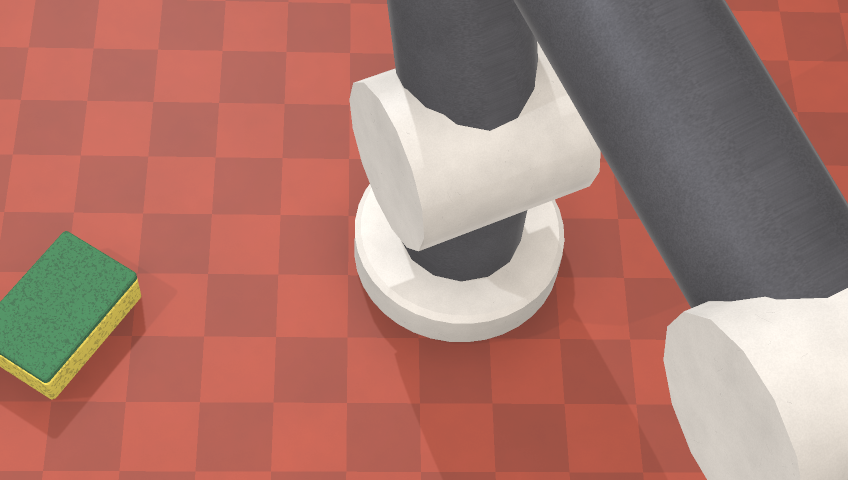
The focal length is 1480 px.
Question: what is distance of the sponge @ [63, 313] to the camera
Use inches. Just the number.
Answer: 37.7

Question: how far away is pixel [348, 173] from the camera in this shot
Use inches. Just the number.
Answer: 41.7

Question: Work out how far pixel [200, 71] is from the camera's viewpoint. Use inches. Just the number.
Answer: 43.3

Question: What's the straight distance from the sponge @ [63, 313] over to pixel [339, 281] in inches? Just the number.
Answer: 7.3

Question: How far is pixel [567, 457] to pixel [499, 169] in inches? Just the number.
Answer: 8.4

